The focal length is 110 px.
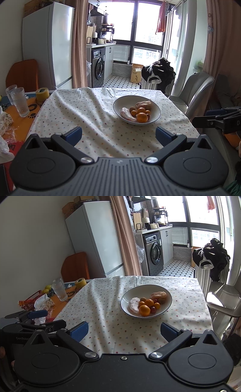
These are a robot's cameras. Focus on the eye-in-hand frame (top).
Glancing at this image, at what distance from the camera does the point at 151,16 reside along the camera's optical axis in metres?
2.126

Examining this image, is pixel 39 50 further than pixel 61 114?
Yes

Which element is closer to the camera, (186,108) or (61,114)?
(61,114)

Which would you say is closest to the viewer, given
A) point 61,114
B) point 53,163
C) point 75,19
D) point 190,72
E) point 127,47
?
point 53,163

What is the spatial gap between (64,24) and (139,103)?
1.069 metres

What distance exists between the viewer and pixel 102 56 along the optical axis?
2042mm

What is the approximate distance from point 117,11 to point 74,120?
304.3 centimetres

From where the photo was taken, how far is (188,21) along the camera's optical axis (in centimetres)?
91.2

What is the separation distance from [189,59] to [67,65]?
1.468 m

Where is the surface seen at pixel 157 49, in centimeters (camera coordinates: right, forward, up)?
(97.3, 254.0, 130.1)

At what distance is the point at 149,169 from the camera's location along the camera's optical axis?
0.165ft

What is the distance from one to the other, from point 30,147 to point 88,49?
1.755m

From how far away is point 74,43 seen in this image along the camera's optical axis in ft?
3.593

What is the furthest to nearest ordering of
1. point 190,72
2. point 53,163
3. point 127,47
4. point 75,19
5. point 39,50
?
1. point 127,47
2. point 190,72
3. point 75,19
4. point 39,50
5. point 53,163

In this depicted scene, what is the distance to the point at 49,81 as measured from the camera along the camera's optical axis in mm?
960

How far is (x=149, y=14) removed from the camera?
6.914ft

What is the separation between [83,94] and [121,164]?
585 millimetres

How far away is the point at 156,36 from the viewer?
2383 mm

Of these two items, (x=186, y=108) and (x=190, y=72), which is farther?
(x=190, y=72)

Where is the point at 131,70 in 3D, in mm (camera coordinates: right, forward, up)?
(320, 2827, 769)

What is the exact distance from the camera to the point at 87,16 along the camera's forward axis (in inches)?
51.32

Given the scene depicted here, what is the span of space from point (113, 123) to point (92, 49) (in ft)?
5.069

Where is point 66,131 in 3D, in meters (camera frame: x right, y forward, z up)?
(-0.189, 0.359, -0.111)
